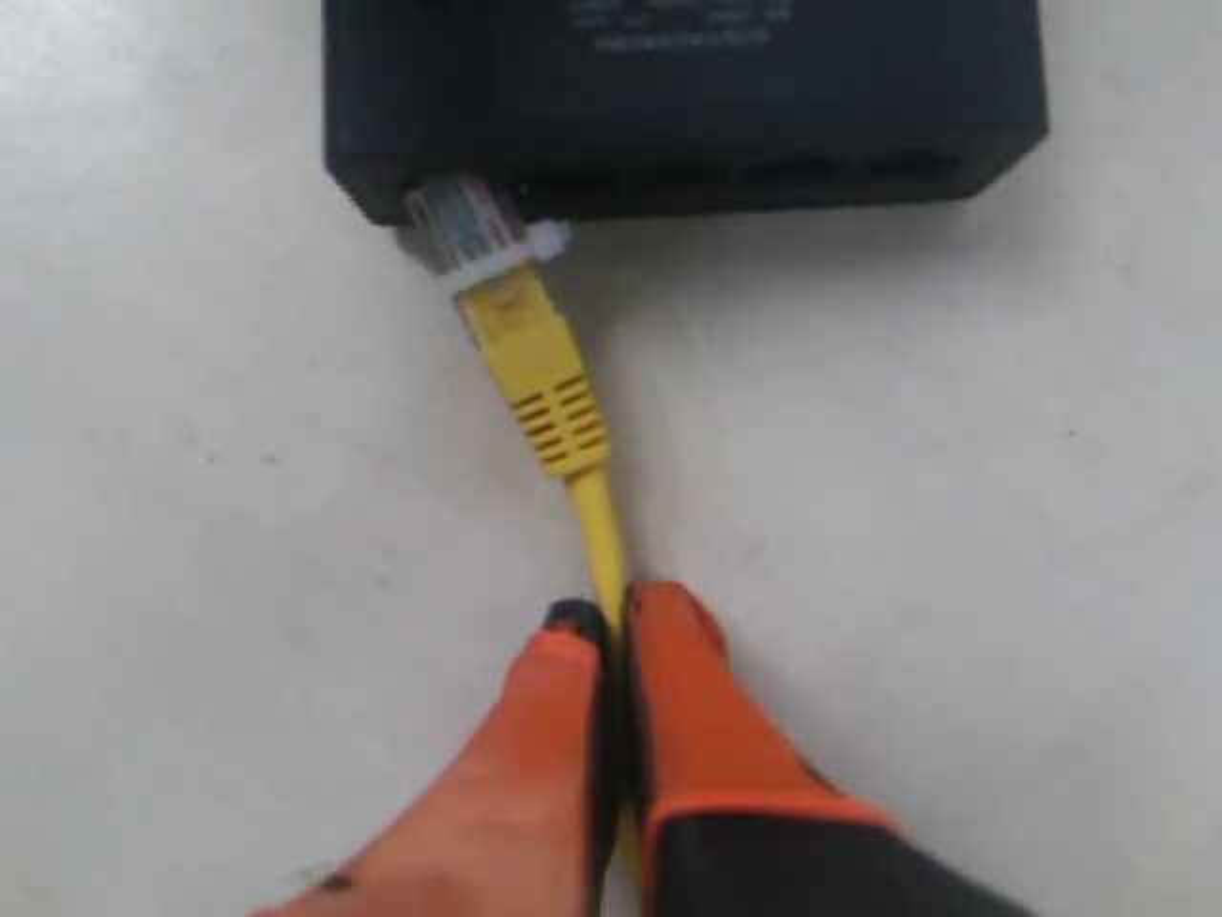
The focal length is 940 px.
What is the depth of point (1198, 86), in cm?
13.8
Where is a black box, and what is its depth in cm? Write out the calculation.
Pixel: (604, 106)
Edges: (327, 111), (1045, 111)
Size in the image = 1045 - 327 = 718 px
Actual size ≈ 8.0 cm
Depth = focal length * actual size / size in the image = 940 * 8.0 / 718 = 10.5 cm
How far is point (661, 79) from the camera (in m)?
0.106
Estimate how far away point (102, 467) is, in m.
0.129
